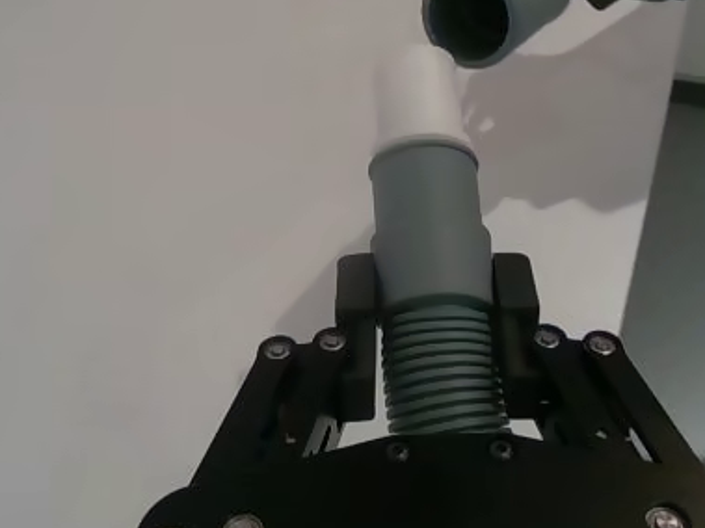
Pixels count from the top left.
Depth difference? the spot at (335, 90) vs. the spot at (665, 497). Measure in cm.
Around 24.9 centimeters, I think.
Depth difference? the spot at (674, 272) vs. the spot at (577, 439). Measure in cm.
Around 89.5 centimeters, I think.
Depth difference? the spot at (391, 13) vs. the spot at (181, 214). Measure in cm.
Around 7.1 centimeters, I think.
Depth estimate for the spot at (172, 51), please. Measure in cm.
The spot at (172, 51) sits about 37.5 centimeters away.
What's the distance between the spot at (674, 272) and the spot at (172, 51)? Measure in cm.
86.5 centimeters or so.
